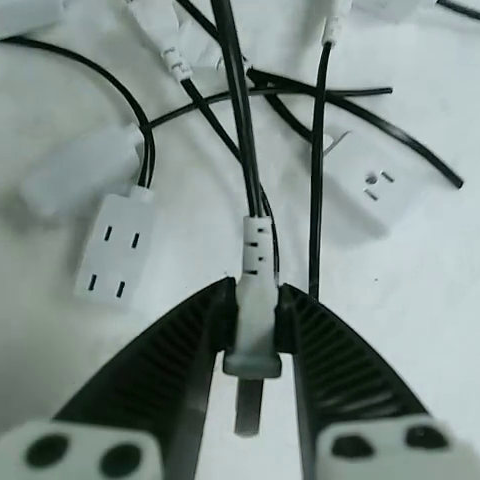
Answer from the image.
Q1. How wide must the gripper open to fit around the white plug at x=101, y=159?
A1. around 1.0 inches

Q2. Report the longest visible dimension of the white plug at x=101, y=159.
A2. around 2.2 inches

